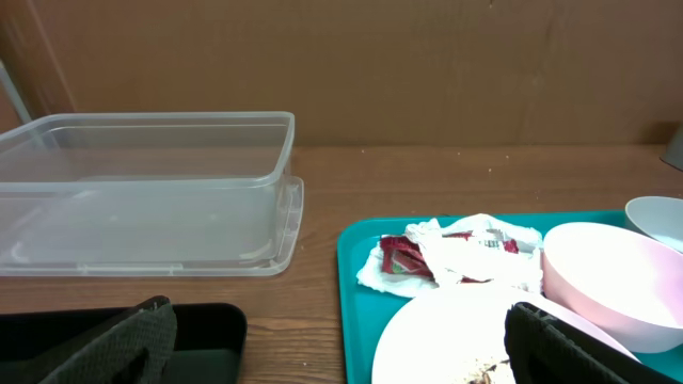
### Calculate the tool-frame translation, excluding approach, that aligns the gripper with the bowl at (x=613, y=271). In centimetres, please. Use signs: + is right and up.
[25.4, -13.5]

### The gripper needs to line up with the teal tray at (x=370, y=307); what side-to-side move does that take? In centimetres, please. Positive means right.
2.5

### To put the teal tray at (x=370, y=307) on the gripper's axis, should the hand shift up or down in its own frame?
down

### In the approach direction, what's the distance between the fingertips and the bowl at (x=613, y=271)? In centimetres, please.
18.6

